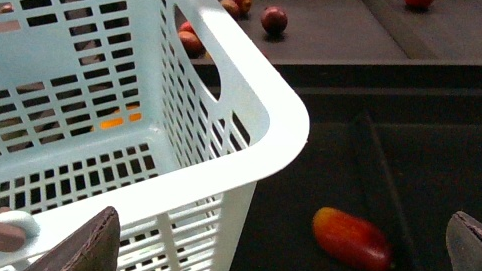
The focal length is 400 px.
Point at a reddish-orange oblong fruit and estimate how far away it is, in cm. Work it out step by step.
Pixel: (352, 238)
Endpoints: (312, 226), (391, 255)
Size in pixels = √((391 − 312)² + (255 − 226)²) = 84 px
Physical size ≈ 11.2 cm
Depth = focal length × physical size ÷ size in pixels = 400 × 11.2 ÷ 84 = 53.3 cm
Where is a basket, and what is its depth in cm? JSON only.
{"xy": [231, 120], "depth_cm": 23.8}
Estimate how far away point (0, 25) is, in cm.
33.5
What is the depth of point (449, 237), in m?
0.101
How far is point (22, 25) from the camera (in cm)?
33.7
